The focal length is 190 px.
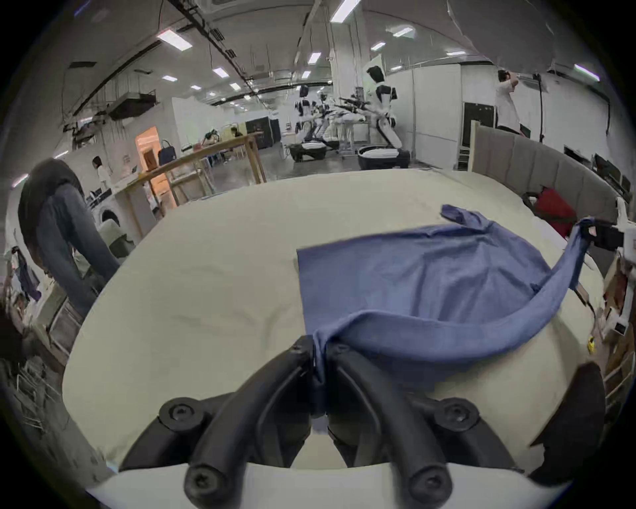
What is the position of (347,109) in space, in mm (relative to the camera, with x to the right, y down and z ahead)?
(413, -2027, 2094)

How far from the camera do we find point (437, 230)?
407 millimetres

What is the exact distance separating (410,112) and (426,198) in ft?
10.226

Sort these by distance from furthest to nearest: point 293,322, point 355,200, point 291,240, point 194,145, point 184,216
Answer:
point 194,145 > point 184,216 > point 355,200 > point 291,240 > point 293,322

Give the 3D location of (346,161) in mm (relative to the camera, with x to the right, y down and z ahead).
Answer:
(511, -1711, 3140)

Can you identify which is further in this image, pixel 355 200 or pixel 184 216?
pixel 184 216

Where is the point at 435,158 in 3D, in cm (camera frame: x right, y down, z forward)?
(187.0, -154.9, 238.0)

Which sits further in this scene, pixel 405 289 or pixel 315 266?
pixel 315 266

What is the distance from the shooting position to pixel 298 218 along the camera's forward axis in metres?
0.567

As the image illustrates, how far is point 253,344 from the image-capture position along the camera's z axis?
0.848 ft

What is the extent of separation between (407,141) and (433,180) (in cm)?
284.6

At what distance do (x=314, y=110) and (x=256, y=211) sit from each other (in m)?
3.405

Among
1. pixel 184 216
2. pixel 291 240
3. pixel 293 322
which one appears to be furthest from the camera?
pixel 184 216

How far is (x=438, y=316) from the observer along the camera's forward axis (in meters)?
0.245

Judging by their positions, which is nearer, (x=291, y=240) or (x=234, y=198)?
(x=291, y=240)

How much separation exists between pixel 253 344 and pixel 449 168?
10.401 feet

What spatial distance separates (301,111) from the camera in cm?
279.2

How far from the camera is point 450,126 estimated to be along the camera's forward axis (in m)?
1.820

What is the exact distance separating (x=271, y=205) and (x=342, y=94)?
5.501 meters

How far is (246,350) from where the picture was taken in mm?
252

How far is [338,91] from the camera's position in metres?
3.933

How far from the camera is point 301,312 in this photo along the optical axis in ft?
0.981

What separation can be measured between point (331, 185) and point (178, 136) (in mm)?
6780
